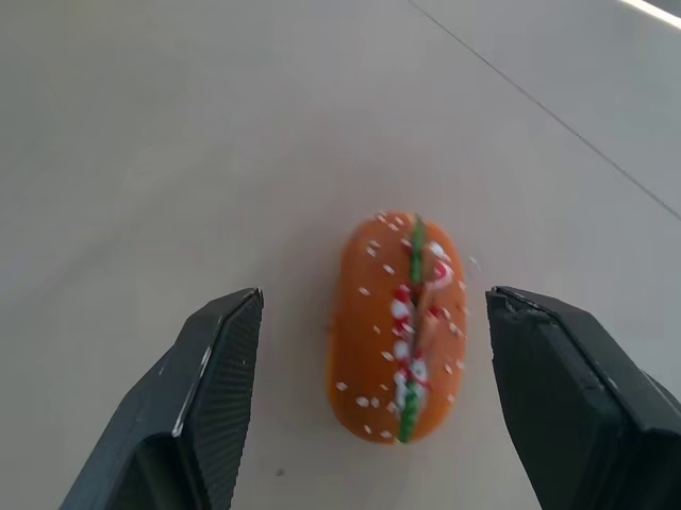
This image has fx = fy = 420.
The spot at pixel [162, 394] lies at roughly 62mm from the camera.
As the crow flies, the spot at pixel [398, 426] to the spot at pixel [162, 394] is 86mm.
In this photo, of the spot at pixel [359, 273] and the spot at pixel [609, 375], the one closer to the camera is the spot at pixel [609, 375].
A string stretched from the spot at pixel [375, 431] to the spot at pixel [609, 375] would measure 81mm.
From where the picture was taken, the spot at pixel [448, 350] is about 139mm away.
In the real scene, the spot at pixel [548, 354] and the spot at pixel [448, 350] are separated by 72mm, point to point.
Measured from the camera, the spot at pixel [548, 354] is 69mm away.
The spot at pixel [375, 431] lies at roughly 128mm from the camera.
